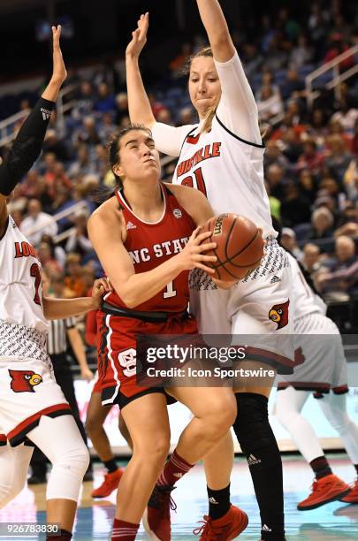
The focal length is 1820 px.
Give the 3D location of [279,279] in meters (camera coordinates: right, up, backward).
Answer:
(0.49, -0.05, -8.88)

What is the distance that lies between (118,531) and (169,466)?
939mm

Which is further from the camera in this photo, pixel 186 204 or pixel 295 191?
pixel 295 191

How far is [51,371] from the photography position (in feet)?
28.7

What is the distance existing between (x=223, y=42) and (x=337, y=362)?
535 cm

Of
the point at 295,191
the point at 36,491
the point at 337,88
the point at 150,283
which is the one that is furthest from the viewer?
the point at 337,88

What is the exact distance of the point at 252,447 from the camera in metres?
8.37

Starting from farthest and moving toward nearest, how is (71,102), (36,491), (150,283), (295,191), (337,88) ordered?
1. (71,102)
2. (337,88)
3. (295,191)
4. (36,491)
5. (150,283)

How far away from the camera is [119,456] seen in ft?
59.5

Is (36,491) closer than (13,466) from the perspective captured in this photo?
No

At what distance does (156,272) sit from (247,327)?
3.19 feet

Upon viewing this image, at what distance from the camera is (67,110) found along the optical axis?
3884cm

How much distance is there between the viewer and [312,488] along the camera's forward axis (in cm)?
1222

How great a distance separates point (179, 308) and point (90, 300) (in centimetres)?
72

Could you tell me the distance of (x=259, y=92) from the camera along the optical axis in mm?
31000

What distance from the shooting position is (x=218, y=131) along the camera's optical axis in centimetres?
899

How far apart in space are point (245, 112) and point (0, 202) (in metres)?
1.25

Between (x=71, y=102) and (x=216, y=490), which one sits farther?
(x=71, y=102)

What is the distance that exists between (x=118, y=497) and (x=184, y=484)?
6.40 m

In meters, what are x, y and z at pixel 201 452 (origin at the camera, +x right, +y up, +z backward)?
(0.10, -0.85, -8.52)

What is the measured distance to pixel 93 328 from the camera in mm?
15039

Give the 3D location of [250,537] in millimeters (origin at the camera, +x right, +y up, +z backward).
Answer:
(390, -1452, -9922)

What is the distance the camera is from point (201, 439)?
8.37 meters
